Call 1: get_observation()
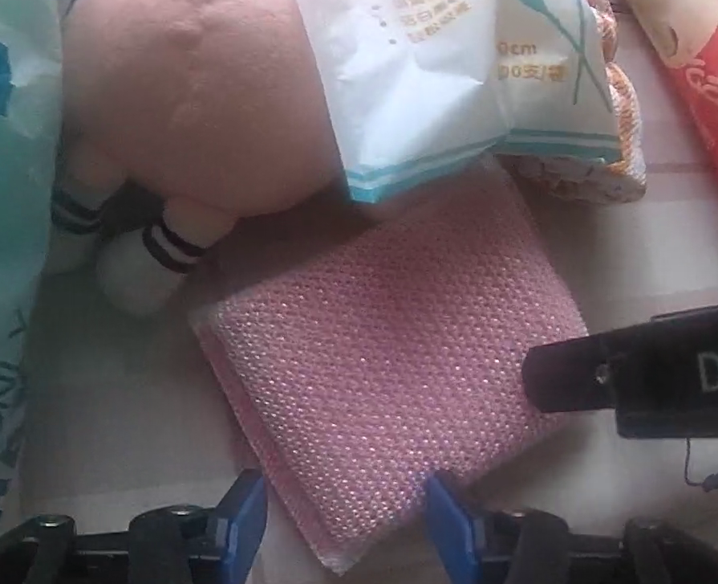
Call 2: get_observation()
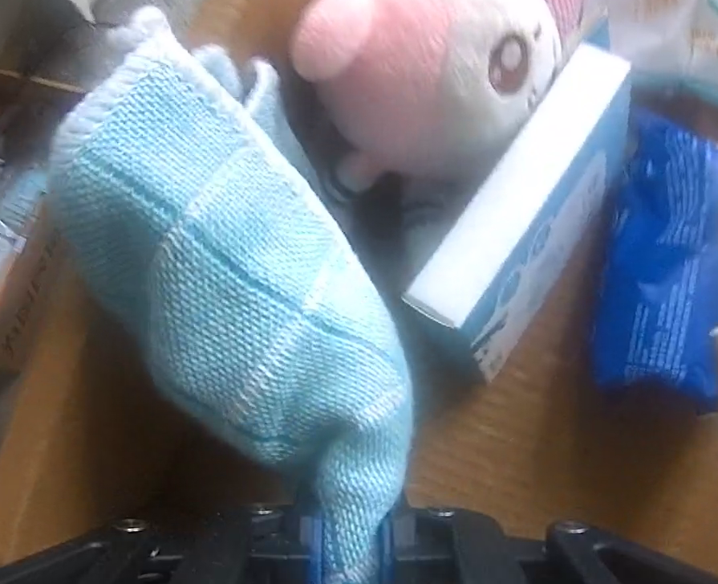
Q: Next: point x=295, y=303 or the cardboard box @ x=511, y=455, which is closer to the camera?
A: point x=295, y=303
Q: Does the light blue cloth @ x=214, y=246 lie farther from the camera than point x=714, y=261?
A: No.
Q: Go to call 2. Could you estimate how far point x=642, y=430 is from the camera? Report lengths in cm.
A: 22.3
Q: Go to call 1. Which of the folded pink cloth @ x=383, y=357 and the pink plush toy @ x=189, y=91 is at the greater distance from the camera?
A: folded pink cloth
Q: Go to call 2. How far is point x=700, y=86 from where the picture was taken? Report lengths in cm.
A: 21.7
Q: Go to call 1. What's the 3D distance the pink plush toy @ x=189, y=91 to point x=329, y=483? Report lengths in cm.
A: 11.6
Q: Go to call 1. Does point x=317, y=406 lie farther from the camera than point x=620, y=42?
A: No.
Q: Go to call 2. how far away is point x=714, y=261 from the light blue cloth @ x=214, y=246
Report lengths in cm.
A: 16.5
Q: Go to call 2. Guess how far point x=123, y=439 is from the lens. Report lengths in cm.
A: 15.0
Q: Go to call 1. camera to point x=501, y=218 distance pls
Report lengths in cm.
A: 19.1
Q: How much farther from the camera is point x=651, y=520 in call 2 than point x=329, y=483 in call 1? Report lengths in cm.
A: 5.4
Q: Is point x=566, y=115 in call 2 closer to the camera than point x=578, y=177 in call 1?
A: Yes.
